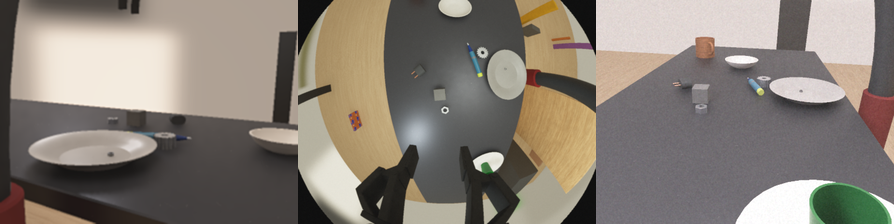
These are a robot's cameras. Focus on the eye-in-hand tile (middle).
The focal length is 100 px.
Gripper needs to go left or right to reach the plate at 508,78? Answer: right
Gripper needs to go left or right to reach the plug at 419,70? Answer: left
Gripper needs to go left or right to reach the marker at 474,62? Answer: right
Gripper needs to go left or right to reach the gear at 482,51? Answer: right
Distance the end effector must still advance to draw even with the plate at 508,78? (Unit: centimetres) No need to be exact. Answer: ~29 centimetres
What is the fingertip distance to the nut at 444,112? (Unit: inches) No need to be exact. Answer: ~11 inches
